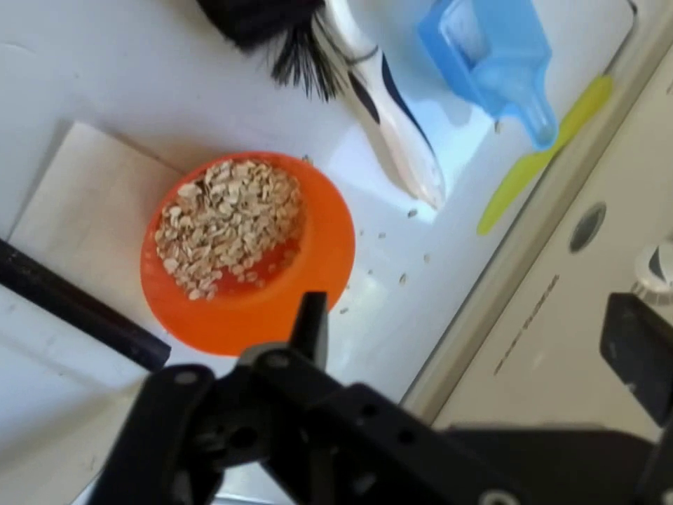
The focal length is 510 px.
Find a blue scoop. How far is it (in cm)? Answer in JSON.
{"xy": [497, 56], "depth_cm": 33.0}
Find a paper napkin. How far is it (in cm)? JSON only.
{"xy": [91, 189], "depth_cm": 28.6}
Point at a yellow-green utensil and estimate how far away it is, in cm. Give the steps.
Pixel: (539, 161)
Edge pixels: (478, 224), (611, 78)
Size in pixels = sqrt((611 - 478)^2 + (224 - 78)^2) = 197 px
Actual size: about 17.5 cm
Depth = focal length * actual size / size in pixels = 510 * 17.5 / 197 = 45.3 cm
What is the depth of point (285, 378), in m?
0.109
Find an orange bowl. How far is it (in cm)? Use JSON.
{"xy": [308, 280], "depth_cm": 34.7}
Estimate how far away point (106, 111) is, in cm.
27.5
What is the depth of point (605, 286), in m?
0.425
